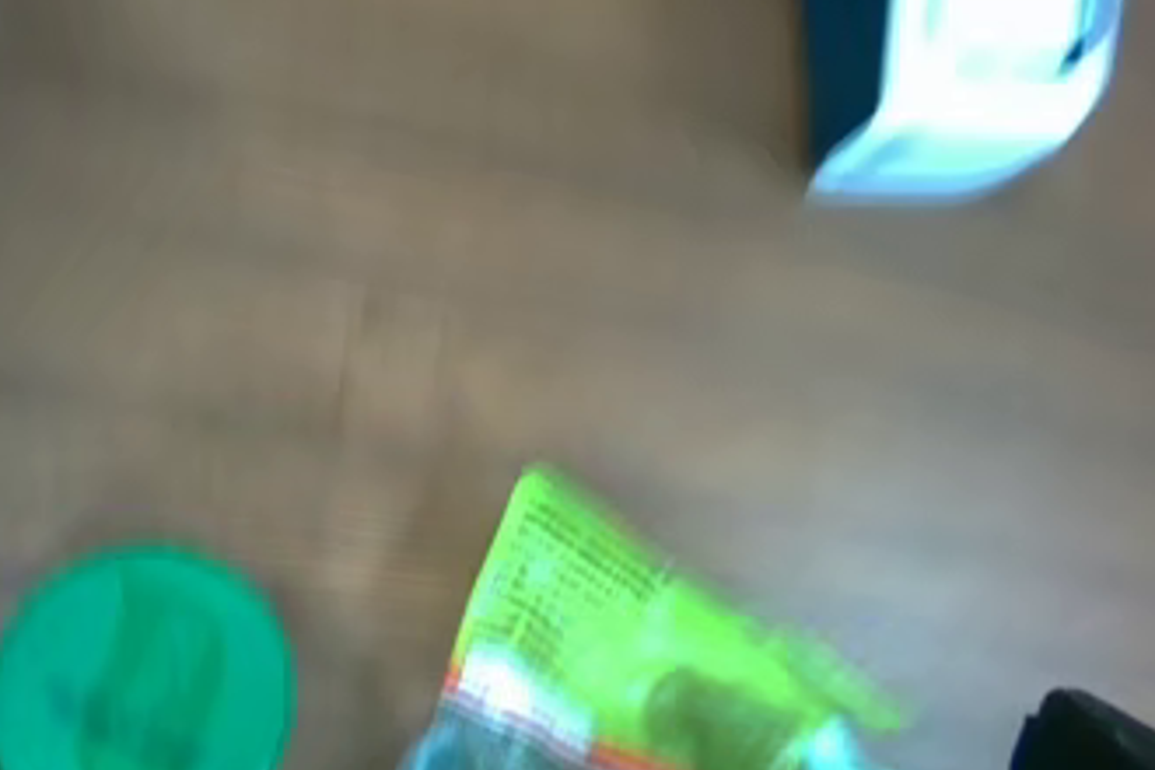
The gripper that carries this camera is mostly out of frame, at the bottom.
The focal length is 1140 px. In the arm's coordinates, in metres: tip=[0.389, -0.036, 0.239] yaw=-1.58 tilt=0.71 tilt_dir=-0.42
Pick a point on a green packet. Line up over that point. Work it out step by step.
Green packet: at (617, 684)
Where the gripper would land: (203, 635)
Gap right in the image ≈ 0.133 m
Gap up in the image ≈ -0.020 m
Image right, in the arm's axes = (cos(yaw), sin(yaw)) = (cos(-1.58), sin(-1.58)) = (-0.009, -1.000)
Image up, in the arm's axes = (-sin(yaw), cos(yaw)) = (1.000, -0.009)
Move = gap right × image right + gap up × image up = 0.133 × (-0.009, -1.000) + (-0.020) × (1.000, -0.009) = (-0.021, -0.133) m
Target = tip + move = (0.389, -0.036) + (-0.021, -0.133) = (0.368, -0.169) m
Length of the move = √((-0.021)² + (-0.133)²) = 0.135 m
Lined up already (within 0.02 m)? 0.135 ≥ 0.02, so no
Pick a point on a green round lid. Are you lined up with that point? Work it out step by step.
Green round lid: at (145, 670)
Where the gripper would land: (203, 635)
Gap right in the image ≈ -0.012 m
Gap up in the image ≈ -0.007 m
Image right, in the arm's axes = (cos(yaw), sin(yaw)) = (cos(-1.58), sin(-1.58)) = (-0.009, -1.000)
Image up, in the arm's axes = (-sin(yaw), cos(yaw)) = (1.000, -0.009)
Move = gap right × image right + gap up × image up = -0.012 × (-0.009, -1.000) + (-0.007) × (1.000, -0.009) = (-0.007, 0.012) m
Target = tip + move = (0.389, -0.036) + (-0.007, 0.012) = (0.382, -0.024) m
Length of the move = √((-0.007)² + 0.012²) = 0.014 m
Lined up (within 0.02 m)? 0.014 < 0.02, so yes
